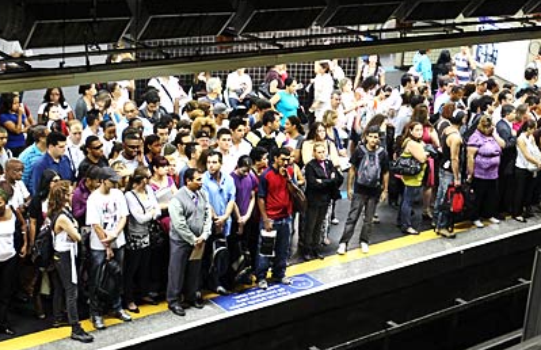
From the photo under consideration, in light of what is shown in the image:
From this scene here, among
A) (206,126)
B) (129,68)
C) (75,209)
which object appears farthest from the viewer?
(206,126)

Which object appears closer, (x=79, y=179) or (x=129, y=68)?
(x=129, y=68)

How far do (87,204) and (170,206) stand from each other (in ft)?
2.56

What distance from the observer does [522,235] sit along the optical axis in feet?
40.3

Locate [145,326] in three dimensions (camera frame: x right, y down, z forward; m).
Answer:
(-1.17, 1.42, 9.11)

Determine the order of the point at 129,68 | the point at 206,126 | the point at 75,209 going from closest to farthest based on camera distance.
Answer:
the point at 129,68 < the point at 75,209 < the point at 206,126

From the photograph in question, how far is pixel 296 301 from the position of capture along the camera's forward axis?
9838 millimetres

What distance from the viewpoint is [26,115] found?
11.8 metres

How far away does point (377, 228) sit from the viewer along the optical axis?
1198 centimetres

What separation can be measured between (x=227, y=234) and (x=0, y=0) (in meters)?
4.20

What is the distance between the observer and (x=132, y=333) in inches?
353

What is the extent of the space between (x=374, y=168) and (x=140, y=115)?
2.83m

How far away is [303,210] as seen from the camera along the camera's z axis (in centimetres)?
1025

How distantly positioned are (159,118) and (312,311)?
280 centimetres

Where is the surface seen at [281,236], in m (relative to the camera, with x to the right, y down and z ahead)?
(0.11, 0.64, 10.02)

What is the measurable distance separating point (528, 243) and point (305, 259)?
3355 millimetres

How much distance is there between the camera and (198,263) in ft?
31.0

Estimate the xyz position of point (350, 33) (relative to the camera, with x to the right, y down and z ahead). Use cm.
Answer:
(64, -114, 775)

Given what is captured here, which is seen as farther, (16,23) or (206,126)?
(206,126)

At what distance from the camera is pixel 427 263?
36.3 feet

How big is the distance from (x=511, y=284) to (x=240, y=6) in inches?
252

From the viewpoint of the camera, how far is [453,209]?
11613 mm
